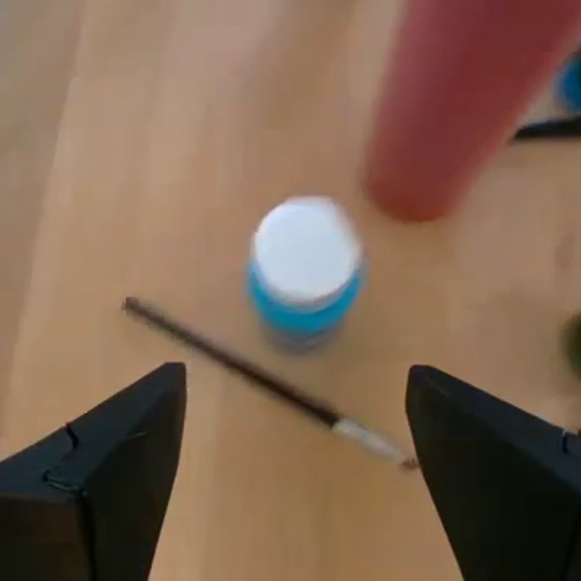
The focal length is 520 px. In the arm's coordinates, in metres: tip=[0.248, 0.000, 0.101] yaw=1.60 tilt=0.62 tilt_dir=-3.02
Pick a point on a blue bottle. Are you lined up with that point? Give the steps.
Blue bottle: pixel (302, 268)
Where the gripper would land if lowered vertically: (290, 413)
Gap right in the image: about 0.003 m
Gap up in the image: about 0.030 m
Image right, in the arm's axes = (cos(yaw), sin(yaw)) = (cos(1.60), sin(1.60)) = (-0.029, 1.000)
Image up, in the arm's axes = (-sin(yaw), cos(yaw)) = (-1.000, -0.029)
Move = gap right * image right + gap up * image up = 0.003 * (-0.029, 1.000) + 0.030 * (-1.000, -0.029) = (-0.030, 0.002) m
Target = tip + move = (0.248, 0.000) + (-0.030, 0.002) = (0.218, 0.002) m
Length of the move = sqrt((-0.030)^2 + 0.002^2) = 0.030 m
Lined up (within 0.02 m)? 0.030 >= 0.02, so no
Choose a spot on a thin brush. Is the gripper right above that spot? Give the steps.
Thin brush: pixel (259, 380)
Where the gripper would land if lowered vertically: (290, 413)
Gap right in the image: about -0.013 m
Gap up in the image: about 0.013 m
Image right, in the arm's axes = (cos(yaw), sin(yaw)) = (cos(1.60), sin(1.60)) = (-0.029, 1.000)
Image up, in the arm's axes = (-sin(yaw), cos(yaw)) = (-1.000, -0.029)
Move = gap right * image right + gap up * image up = -0.013 * (-0.029, 1.000) + 0.013 * (-1.000, -0.029) = (-0.013, -0.013) m
Target = tip + move = (0.248, 0.000) + (-0.013, -0.013) = (0.235, -0.013) m
Length of the move = sqrt((-0.013)^2 + (-0.013)^2) = 0.018 m
Lined up (within 0.02 m)? 0.018 < 0.02, so yes
